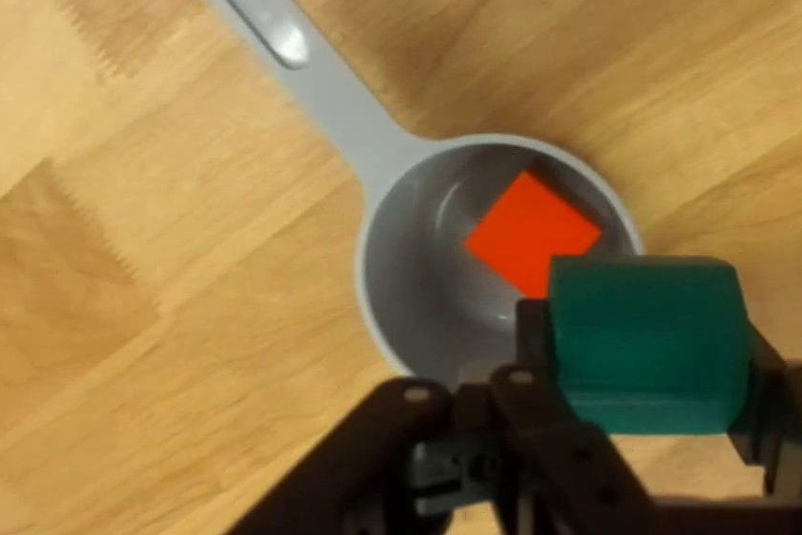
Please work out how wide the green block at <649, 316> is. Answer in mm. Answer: 39 mm
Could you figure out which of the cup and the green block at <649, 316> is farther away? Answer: The cup
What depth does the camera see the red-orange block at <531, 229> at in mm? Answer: 224 mm
